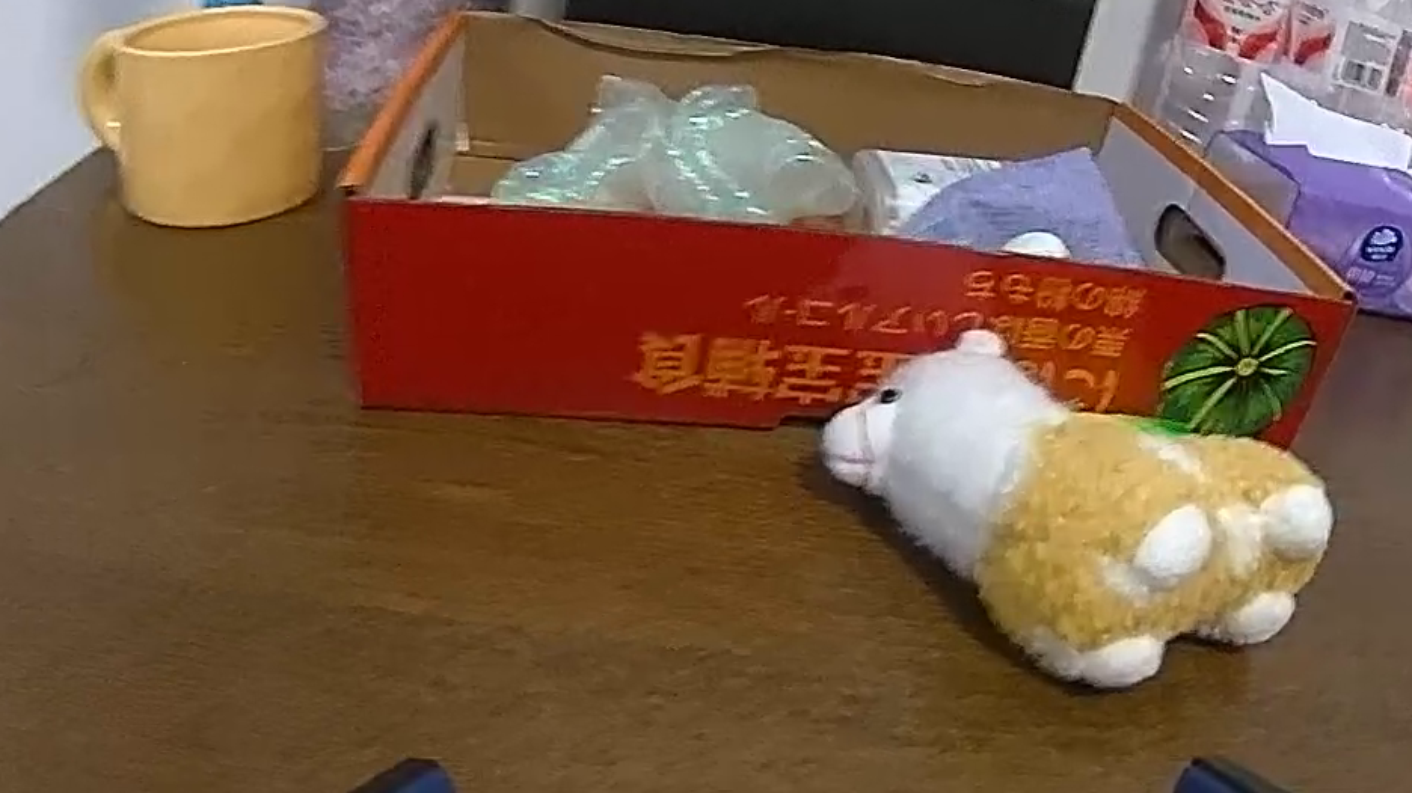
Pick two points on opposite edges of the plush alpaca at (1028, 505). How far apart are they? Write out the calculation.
True size ≈ 14.0 cm
Opposite edges: (829, 424), (1291, 613)
Size in the image = √((1291 - 829)² + (613 - 424)²) = 499 px
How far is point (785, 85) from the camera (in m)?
0.51
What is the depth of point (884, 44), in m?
0.52
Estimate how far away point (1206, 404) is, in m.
0.38
